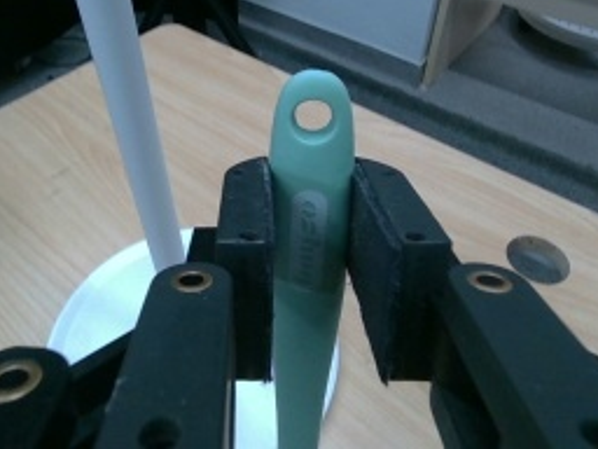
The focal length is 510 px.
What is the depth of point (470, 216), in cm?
45.2
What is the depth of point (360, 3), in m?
1.593
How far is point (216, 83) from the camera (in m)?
0.608
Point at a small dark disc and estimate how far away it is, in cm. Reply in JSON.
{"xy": [540, 260], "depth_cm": 42.1}
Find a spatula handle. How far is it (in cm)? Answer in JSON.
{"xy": [309, 213], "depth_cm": 10.1}
